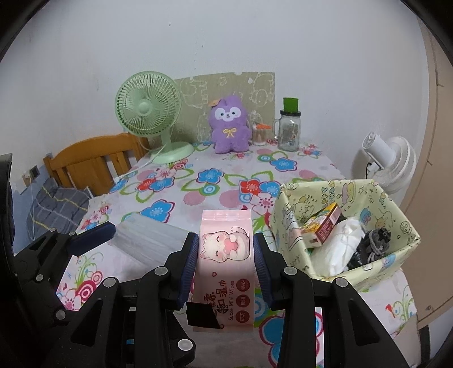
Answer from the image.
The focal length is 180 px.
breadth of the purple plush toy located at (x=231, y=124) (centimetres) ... 13
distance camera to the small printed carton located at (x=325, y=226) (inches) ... 8
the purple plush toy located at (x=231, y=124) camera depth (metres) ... 0.55
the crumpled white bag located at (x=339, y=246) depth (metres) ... 0.16
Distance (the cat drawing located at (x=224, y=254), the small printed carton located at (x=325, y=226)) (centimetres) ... 15
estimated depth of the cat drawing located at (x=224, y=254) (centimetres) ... 11
